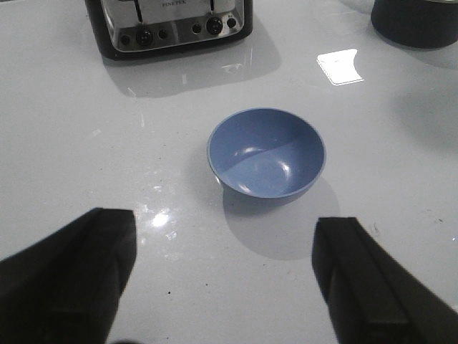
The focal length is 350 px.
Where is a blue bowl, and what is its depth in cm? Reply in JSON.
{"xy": [266, 154], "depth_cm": 45.6}
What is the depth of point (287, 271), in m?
0.362
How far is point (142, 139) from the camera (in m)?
0.484
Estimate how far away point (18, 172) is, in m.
0.453
